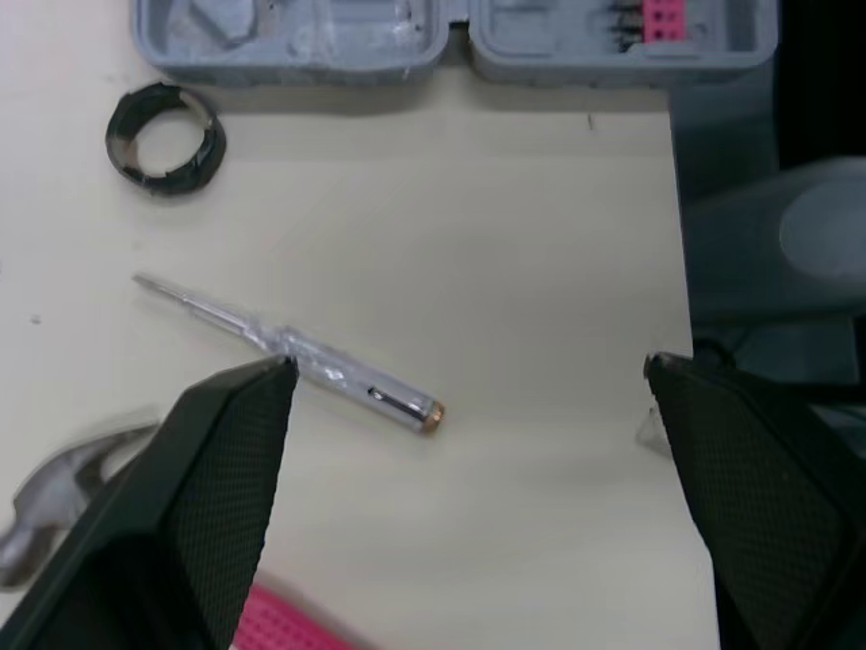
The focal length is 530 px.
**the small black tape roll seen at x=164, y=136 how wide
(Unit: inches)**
1.7 inches

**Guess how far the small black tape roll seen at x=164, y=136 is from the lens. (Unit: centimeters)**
21.2 centimeters

